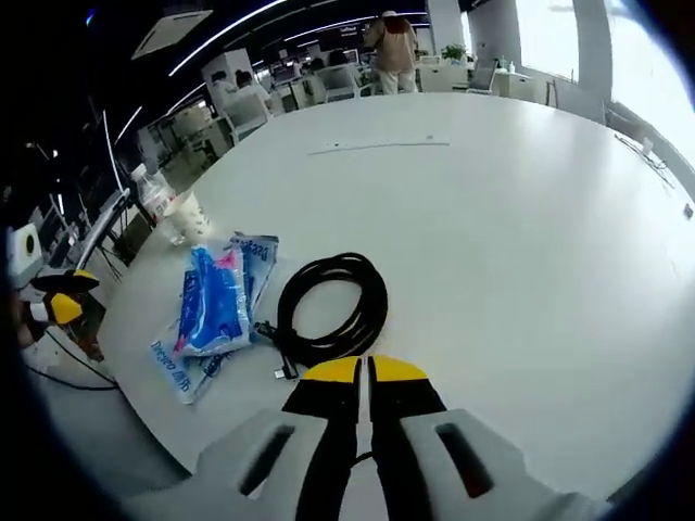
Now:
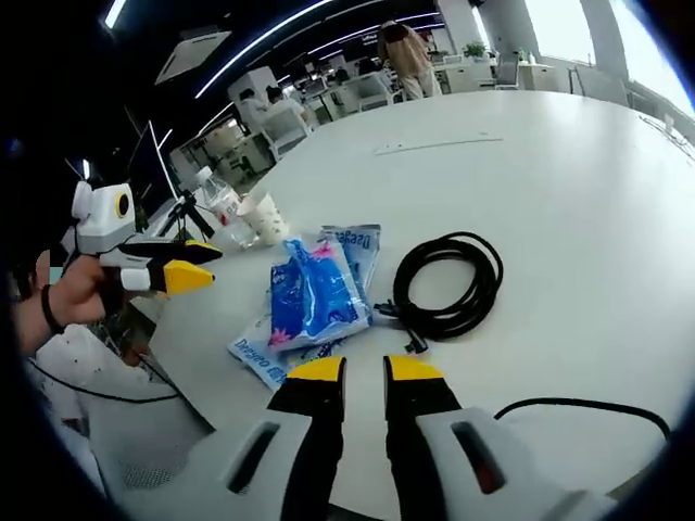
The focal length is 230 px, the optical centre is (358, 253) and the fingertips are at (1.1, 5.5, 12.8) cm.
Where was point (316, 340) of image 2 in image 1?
[201, 352]
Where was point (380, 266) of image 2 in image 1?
[275, 280]
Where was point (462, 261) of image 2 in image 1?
[351, 282]
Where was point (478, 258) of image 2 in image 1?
[366, 282]
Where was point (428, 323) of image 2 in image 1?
[305, 350]
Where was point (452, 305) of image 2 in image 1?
[329, 334]
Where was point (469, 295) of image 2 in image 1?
[351, 324]
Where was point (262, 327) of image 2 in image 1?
[172, 331]
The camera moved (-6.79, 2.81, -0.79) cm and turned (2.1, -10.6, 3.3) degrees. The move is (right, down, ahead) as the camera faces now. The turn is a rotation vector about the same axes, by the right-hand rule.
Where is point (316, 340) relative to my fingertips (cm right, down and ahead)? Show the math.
In image 1: (201, 352)
Lens distortion: too large to triangulate
Depth by eye ≈ 18.0 cm
Right of the camera ≈ -3.5 cm
Down from the camera ≈ 7.3 cm
Offset = (right, down, depth) − fingertips = (-3.5, 7.3, 18.0) − (1.1, 5.5, 12.8) = (-4.6, 1.8, 5.2) cm
If I closed now, would that point be between the fingertips? no
